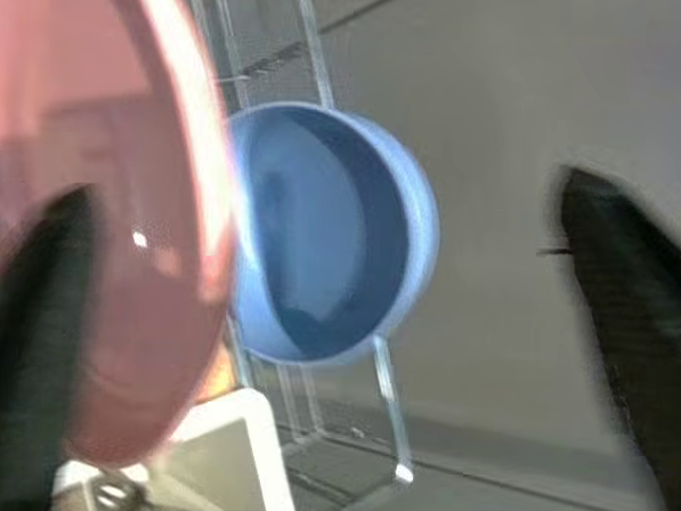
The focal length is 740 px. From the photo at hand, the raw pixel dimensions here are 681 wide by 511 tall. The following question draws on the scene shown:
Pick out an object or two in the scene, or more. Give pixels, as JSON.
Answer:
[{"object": "pull-out dish rack", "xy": [339, 411]}, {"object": "blue-grey bowl", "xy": [339, 240]}, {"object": "pink plate", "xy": [63, 148]}]

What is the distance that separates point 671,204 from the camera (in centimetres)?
33.1

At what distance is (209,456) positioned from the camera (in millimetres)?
331

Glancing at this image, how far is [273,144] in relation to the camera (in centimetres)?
34.7

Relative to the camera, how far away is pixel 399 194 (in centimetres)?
30.2

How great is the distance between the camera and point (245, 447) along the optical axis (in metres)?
0.316

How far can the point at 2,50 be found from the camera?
278mm

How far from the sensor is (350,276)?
328 millimetres

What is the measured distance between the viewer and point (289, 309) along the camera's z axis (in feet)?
1.119

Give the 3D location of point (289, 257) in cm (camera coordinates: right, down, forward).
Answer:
(-2.5, 0.0, 35.1)
